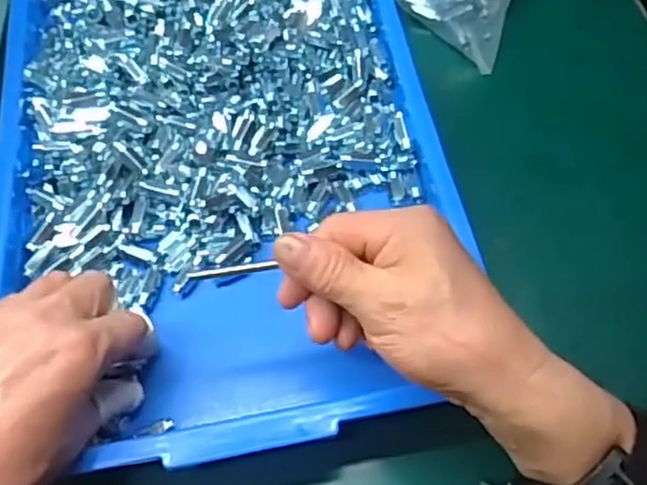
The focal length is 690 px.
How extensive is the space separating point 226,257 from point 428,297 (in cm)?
16.4

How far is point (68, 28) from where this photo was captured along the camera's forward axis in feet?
1.66

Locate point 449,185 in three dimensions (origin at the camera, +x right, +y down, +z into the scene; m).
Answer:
(0.079, -0.036, 0.423)

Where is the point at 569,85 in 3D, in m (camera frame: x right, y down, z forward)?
(0.187, -0.119, 0.508)

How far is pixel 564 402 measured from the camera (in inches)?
11.80

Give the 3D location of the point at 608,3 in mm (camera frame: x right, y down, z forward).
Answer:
(237, -199, 550)

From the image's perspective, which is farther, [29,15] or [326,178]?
[29,15]

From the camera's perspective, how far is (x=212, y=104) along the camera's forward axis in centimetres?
48.6

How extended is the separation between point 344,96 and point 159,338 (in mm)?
211

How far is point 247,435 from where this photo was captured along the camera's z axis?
1.191ft

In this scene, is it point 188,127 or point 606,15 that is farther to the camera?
point 606,15

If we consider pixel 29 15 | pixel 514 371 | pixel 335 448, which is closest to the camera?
pixel 514 371

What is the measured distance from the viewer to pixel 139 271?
1.461 feet

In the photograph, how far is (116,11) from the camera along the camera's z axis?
51.1 centimetres

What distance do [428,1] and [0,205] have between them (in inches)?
14.17

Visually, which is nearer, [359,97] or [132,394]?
[132,394]

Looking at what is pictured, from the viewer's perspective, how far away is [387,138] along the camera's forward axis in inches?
18.66

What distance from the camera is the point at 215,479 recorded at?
40.1 cm

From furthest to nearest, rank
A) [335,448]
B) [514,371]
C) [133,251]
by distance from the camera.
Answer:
1. [133,251]
2. [335,448]
3. [514,371]

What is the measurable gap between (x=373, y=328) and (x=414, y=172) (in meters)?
0.18

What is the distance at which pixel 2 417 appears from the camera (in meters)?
0.31

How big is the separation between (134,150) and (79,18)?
0.438ft

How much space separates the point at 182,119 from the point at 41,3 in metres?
0.18
